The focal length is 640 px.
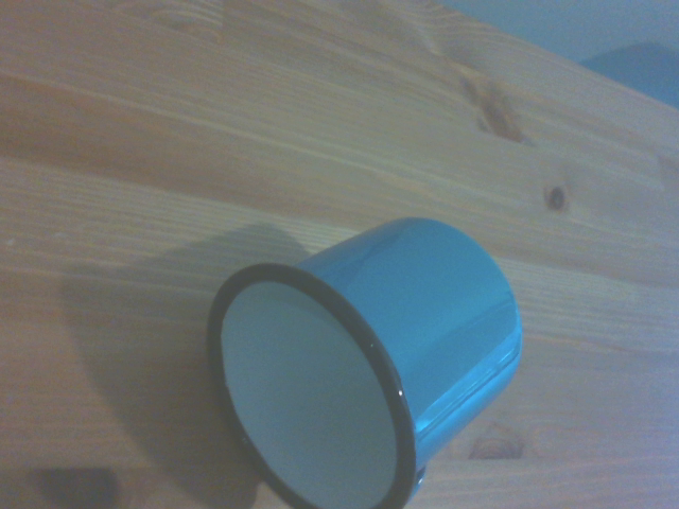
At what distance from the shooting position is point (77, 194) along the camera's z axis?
0.808 feet

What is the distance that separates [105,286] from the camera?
23.8 cm

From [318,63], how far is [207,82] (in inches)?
2.72

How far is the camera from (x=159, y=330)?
0.243 m

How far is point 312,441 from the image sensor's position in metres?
0.212

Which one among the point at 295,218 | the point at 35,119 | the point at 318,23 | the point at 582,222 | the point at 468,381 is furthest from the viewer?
the point at 582,222

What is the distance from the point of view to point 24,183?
237mm

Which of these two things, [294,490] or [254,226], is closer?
[294,490]

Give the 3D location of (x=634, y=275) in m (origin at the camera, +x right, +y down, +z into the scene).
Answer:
(0.195, 0.009, 0.422)

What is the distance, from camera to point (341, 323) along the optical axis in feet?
0.620

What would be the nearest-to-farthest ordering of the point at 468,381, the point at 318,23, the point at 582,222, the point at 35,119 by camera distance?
the point at 468,381 → the point at 35,119 → the point at 318,23 → the point at 582,222

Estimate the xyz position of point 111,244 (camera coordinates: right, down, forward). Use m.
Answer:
(-0.085, -0.007, 0.246)

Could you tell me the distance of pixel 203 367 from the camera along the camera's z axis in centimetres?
24.7

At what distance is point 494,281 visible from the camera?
0.221 metres

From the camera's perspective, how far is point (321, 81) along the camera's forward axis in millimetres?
336

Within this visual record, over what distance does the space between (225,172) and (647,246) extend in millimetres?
306

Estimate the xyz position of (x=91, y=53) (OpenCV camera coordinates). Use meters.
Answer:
(-0.102, -0.088, 0.272)

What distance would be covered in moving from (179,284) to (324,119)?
0.404 feet

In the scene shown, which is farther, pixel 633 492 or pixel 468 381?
pixel 633 492

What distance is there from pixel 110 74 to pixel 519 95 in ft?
0.867

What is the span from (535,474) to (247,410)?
0.161m

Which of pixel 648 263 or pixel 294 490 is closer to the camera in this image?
pixel 294 490

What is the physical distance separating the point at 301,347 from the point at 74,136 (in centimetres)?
13.0
